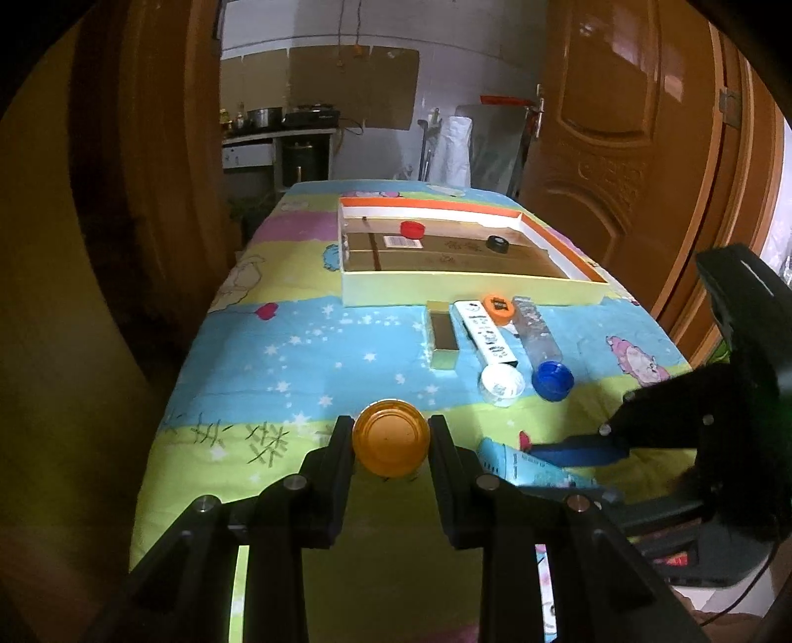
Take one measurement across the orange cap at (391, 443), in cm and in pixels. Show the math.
Real size ≈ 2.9 cm
Edges: (391, 399), (391, 477)
Apparent size = 477 − 399 = 78 px
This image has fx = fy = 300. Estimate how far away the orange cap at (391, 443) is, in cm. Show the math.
Distance = focal length × real size ÷ apparent size = 300 × 2.9 ÷ 78 = 11.2 cm
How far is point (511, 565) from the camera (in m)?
0.049
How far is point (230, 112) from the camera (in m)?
1.435
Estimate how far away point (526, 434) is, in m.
0.174
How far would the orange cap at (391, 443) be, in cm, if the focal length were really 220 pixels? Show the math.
Distance = focal length × real size ÷ apparent size = 220 × 2.9 ÷ 78 = 8.2 cm
